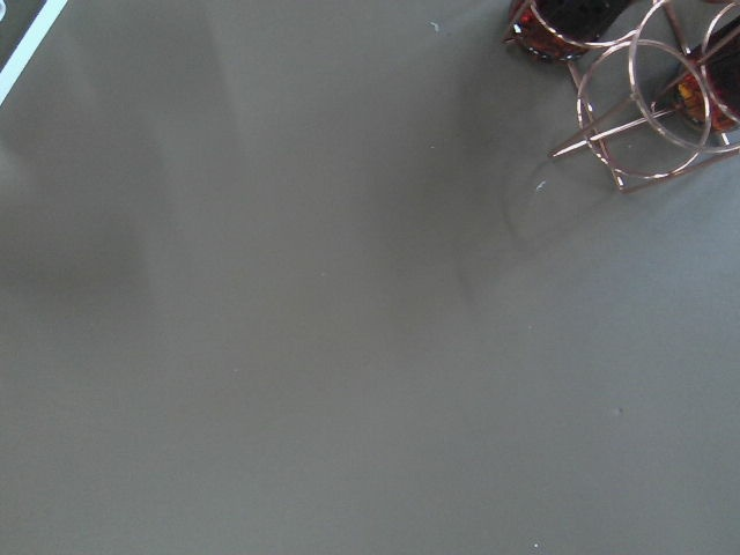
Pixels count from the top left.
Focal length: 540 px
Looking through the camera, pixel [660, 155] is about 0.38 metres away.
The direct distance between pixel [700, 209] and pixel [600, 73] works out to 0.12 metres.
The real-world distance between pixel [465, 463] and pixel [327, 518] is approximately 0.10 metres.
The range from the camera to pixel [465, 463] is 0.37 metres.
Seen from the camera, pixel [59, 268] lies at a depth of 0.36 metres.
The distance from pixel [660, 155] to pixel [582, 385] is 0.17 metres.
